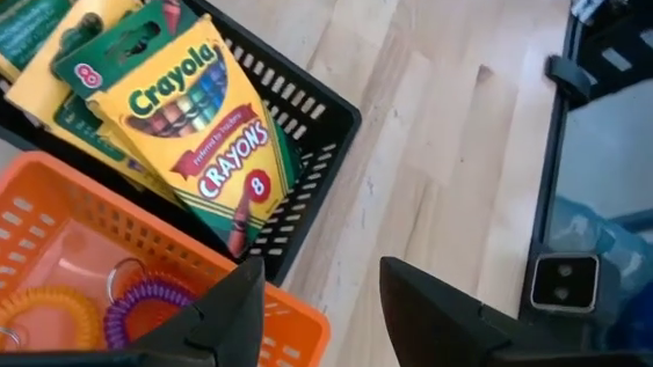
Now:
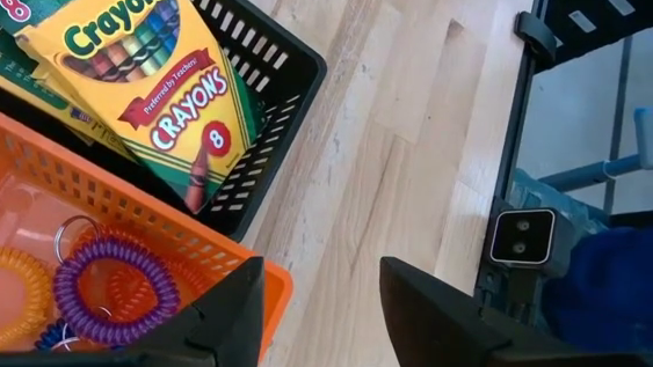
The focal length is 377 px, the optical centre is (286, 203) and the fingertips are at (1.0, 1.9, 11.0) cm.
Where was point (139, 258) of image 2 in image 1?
[184, 300]
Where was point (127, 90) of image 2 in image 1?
[179, 144]
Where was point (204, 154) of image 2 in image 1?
[246, 200]
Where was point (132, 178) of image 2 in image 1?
[180, 224]
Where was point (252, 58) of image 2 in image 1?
[290, 109]
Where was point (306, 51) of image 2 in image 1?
[342, 103]
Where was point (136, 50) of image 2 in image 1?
[188, 108]
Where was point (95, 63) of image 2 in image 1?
[153, 121]
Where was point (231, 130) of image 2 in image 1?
[271, 177]
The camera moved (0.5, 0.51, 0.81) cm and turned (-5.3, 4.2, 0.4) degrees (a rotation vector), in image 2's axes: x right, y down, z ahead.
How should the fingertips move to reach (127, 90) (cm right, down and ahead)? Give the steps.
Same point in image 1: (179, 144)
Lens distortion: small, but the point shifts too little to triangulate reliably
Depth ≈ 15.2 cm
Right of the camera = (x - centre x) × depth / focal length = (127 - 286) × 15.2 / 377 = -6.4 cm
Down from the camera = (y - centre y) × depth / focal length = (90 - 203) × 15.2 / 377 = -4.6 cm
Offset = (right, down, depth) - fingertips = (-6.4, -4.6, 15.2) - (1.0, 1.9, 11.0) = (-7.4, -6.5, 4.2) cm
Would closing now pinch that exact spot? no
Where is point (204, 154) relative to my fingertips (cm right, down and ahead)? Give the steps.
Same point in image 1: (246, 200)
Lens distortion: small
Without the rotation = (246, 200) rotated by (5.3, -4.2, -0.4) degrees = (217, 165)
Shift in x = 217 - 204 = 13 px
Pixels from centre = 217 - 286 = -69 px
Depth = (focal length × move right - pixels from centre × move ahead) / shift = (377 × 0.5 - (-69) × 0.81) / 13 = (188.5 - (-55.89)) / 13 = 244.39 / 13 = 18.8 cm
Right of the camera = (x - centre x) × depth / focal length = (204 - 286) × 18.8 / 377 = -4.1 cm
Down from the camera = (y - centre y) × depth / focal length = (154 - 203) × 18.8 / 377 = -2.4 cm
Offset = (right, down, depth) - fingertips = (-4.1, -2.4, 18.8) - (1.0, 1.9, 11.0) = (-5.1, -4.3, 7.8) cm
Would closing now pinch that exact spot? no
